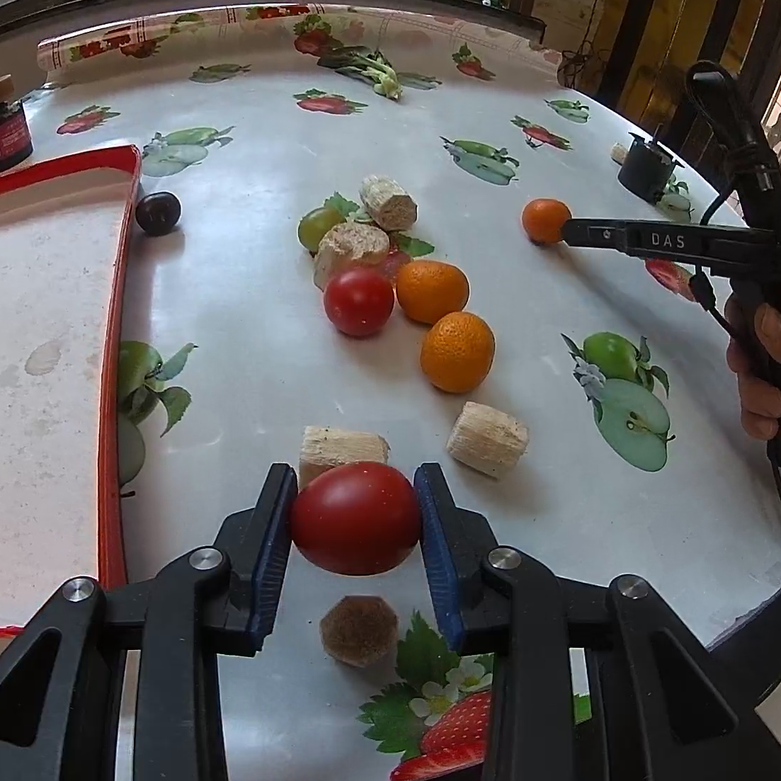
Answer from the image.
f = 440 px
- Kindly provide the distance between the green tomato at (322, 219) and the red-rimmed tray at (7, 277).
(A) 7.8 inches (B) 1.9 inches (C) 15.8 inches (D) 3.9 inches
- (A)
- Is the small red tomato at (357, 296)'s width under 1.9 inches?
(A) No (B) Yes
- (B)
- From where this photo was taken, how far away is the green tomato at (322, 219)?
(A) 9.1 inches (B) 5.9 inches
- (A)
